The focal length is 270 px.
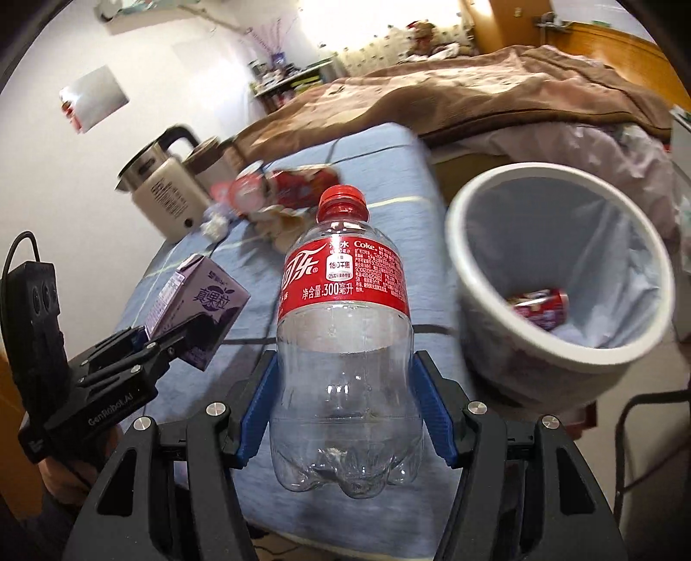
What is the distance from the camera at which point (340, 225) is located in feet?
0.421

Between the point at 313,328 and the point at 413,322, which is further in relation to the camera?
the point at 413,322

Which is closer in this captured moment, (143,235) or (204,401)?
(204,401)

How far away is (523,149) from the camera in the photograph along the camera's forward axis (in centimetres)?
44.6

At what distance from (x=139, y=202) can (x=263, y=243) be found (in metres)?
0.361

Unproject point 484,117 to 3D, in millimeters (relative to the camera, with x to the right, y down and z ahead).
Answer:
(314, -387, 438)

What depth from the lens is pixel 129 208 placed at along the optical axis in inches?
40.46

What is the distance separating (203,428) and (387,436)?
2.49 inches

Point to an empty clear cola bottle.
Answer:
[346,345]

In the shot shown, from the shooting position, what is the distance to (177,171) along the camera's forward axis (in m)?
0.435

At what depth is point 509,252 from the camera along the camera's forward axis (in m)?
0.284

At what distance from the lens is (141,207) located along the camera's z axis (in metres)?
0.426

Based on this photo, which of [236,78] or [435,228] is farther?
[236,78]

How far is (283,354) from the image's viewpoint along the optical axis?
0.107 metres

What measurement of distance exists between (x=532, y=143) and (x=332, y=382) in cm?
66.4

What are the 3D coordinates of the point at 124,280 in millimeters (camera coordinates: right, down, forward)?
(-1115, -52, 1010)

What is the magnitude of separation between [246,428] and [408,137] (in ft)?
1.556

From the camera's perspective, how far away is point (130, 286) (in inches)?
41.05
